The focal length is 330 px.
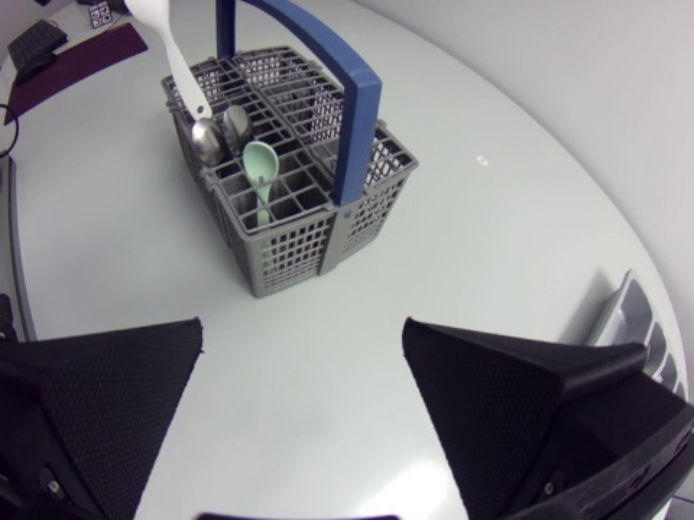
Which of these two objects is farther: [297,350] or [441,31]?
[441,31]

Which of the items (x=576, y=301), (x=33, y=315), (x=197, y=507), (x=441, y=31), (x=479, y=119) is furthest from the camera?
(x=441, y=31)

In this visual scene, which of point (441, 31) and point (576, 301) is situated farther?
point (441, 31)

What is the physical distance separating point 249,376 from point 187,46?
1.985ft

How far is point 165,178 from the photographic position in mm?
339

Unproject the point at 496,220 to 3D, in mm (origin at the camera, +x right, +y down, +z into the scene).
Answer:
(199, -50, 402)

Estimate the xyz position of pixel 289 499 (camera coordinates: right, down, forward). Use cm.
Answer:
(-4.0, 20.3, 22.1)

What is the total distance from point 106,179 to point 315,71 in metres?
0.288

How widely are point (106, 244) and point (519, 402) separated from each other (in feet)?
1.234

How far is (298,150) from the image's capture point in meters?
0.230

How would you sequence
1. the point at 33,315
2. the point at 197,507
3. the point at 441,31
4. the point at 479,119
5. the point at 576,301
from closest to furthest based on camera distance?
the point at 197,507, the point at 33,315, the point at 576,301, the point at 479,119, the point at 441,31

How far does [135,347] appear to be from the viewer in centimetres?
6.0

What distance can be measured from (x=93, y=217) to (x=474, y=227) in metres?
0.462

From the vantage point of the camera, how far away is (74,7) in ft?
2.009

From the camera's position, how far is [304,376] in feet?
0.899

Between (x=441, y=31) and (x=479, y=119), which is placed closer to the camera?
(x=479, y=119)

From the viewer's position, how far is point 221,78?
266mm

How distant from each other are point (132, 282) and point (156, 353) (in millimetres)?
265

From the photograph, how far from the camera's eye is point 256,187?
21.3 cm

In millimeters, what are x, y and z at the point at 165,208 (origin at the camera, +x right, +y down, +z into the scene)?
(-199, -56, 321)

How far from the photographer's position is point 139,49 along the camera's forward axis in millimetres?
466

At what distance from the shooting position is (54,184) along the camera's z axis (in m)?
0.302

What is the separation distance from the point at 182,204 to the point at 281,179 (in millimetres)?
176
